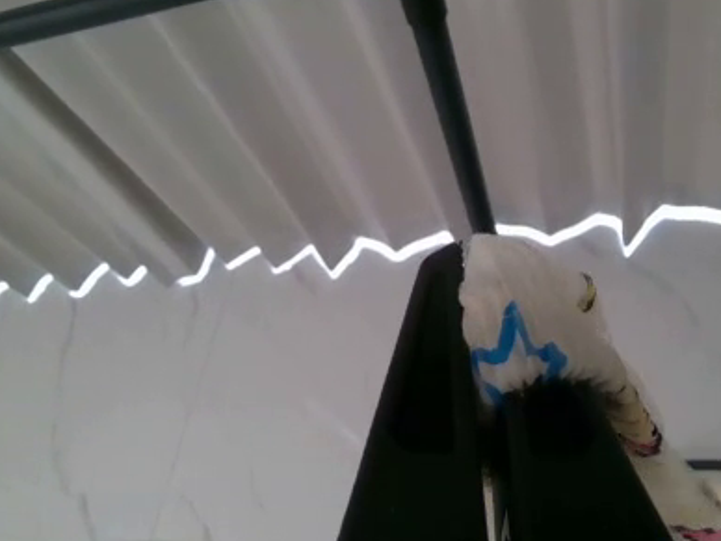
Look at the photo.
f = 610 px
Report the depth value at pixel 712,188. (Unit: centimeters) 131cm.
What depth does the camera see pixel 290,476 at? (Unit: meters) 1.37m.
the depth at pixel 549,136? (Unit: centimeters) 126cm.
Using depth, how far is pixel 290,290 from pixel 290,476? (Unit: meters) 0.50m.
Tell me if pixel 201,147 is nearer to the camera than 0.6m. No.
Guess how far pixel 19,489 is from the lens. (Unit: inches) 63in.
